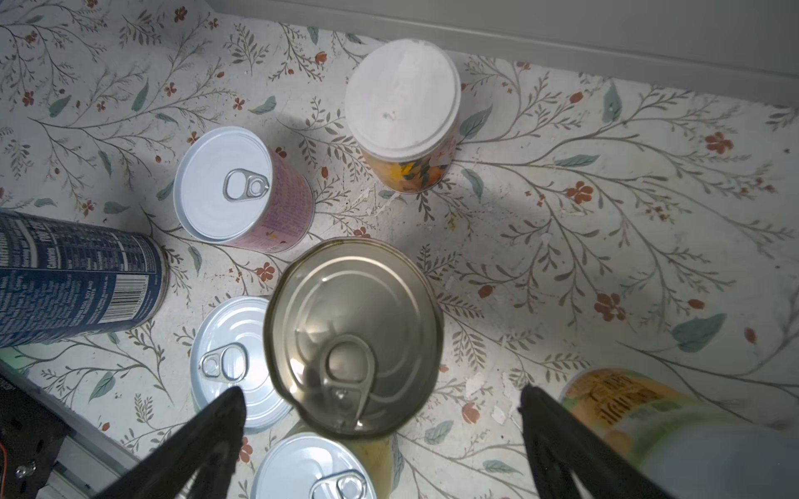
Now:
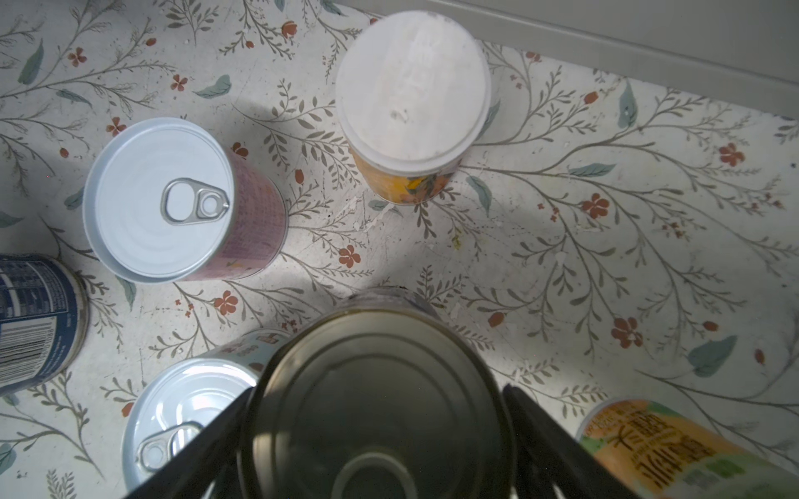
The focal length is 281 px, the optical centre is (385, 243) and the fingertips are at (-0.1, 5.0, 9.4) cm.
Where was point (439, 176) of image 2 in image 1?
[433, 167]
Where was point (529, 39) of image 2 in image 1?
[519, 51]
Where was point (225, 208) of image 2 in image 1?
[266, 189]
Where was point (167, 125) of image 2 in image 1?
[230, 132]
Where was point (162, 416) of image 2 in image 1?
[217, 337]
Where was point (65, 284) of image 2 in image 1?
[155, 254]
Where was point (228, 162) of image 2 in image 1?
[269, 156]
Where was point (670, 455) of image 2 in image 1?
[626, 400]
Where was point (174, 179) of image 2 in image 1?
[233, 169]
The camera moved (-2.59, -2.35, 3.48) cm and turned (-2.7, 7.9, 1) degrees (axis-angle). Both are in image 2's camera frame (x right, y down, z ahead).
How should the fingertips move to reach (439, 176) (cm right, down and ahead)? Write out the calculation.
In image 1: (433, 167)
Lens distortion: small
Without the rotation = (433, 167) rotated by (2.7, -7.9, -1) degrees = (393, 153)
Parallax in x = 393 - 439 = -46 px
Pixels from centre = 393 - 385 = 8 px
Depth = (focal length * move right - pixels from centre * move ahead) / parallax = (281 * (-2.59) - 8 * 3.48) / (-46) = (-727.79 - 27.84) / (-46) = -755.63 / (-46) = 16.4 cm
Right of the camera ≈ 3.2 cm
Down from the camera ≈ -3.6 cm
From the fingertips = (right, down, depth) - fingertips = (3.2, -3.6, 16.4) - (-0.1, 5.0, 9.4) = (3.3, -8.6, 7.0) cm
If I closed now, would that point be between the fingertips? no
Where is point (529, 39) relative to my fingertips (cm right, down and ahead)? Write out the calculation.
In image 1: (519, 51)
Lens distortion: small
Without the rotation = (519, 51) rotated by (2.7, -7.9, -1) degrees = (474, 40)
Parallax in x = 474 - 529 = -55 px
Pixels from centre = 474 - 385 = 89 px
Depth = (focal length * move right - pixels from centre * move ahead) / parallax = (281 * (-2.59) - 89 * 3.48) / (-55) = (-727.79 - 309.72) / (-55) = -1037.51 / (-55) = 18.9 cm
Right of the camera ≈ 9.8 cm
Down from the camera ≈ -12.9 cm
From the fingertips = (right, down, depth) - fingertips = (9.8, -12.9, 18.9) - (-0.1, 5.0, 9.4) = (9.9, -17.9, 9.5) cm
If I closed now, would that point be between the fingertips? no
